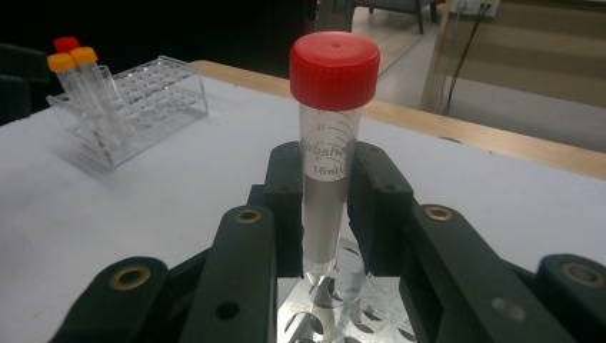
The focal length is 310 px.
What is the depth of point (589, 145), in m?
1.545
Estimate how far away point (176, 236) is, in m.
0.284
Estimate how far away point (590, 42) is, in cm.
110.0
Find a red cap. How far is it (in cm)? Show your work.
Pixel: (335, 56)
Opposite edges: (290, 71), (378, 71)
Span in the image = 378 − 290 = 88 px
Physical span ≈ 1.7 cm
Distance = focal length × physical span / span in the image = 310 × 1.7 / 88 = 6.0 cm
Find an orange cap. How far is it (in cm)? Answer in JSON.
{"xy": [59, 60], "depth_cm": 30.2}
